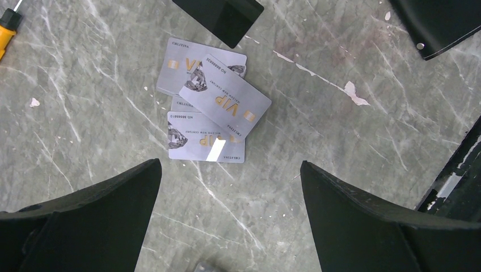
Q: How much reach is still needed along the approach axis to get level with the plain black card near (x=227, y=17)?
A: 17.8 cm or so.
